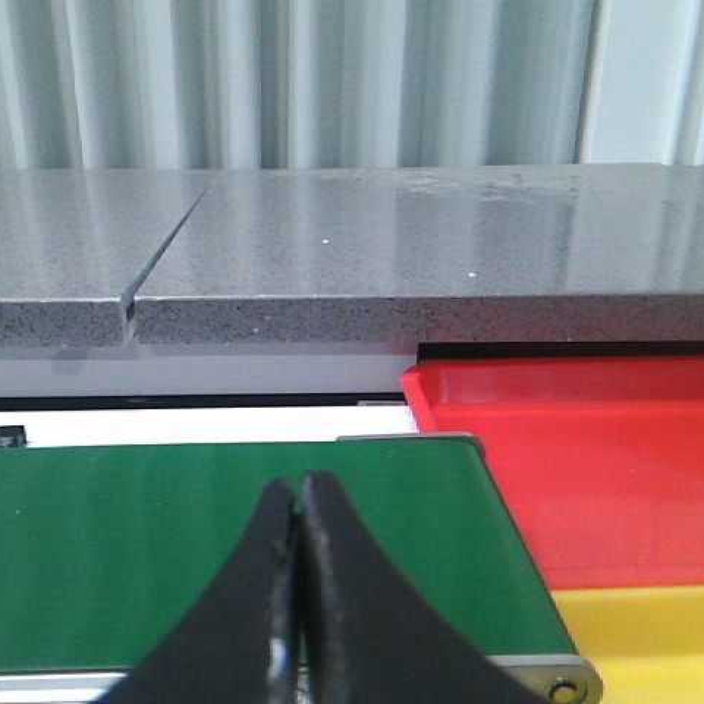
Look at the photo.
[request] Forward gap along the approach axis between gripper tips and the red plastic tray at x=628, y=461 (mm)?
[reply] Approximately 320 millimeters.
[request] Forward gap along the approach axis between gripper tips and the yellow tray at x=665, y=644 (mm)?
[reply] Approximately 155 millimeters.
[request] Tell me which way, left or right, the TCP should go for the yellow tray at x=665, y=644.
[reply] Right.
